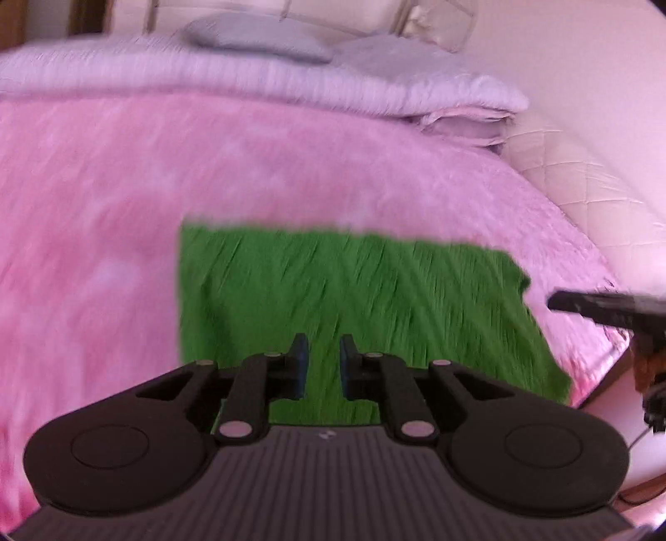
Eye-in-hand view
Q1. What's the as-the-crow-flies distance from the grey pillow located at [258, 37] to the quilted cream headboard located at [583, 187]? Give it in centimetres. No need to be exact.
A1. 107 cm

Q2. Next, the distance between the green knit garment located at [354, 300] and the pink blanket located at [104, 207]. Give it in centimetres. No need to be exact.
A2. 29 cm

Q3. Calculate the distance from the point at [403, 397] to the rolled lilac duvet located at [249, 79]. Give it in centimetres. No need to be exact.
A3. 75 cm

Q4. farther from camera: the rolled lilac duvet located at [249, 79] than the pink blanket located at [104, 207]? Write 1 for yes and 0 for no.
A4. 1

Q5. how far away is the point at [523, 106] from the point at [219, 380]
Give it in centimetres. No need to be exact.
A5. 124 cm

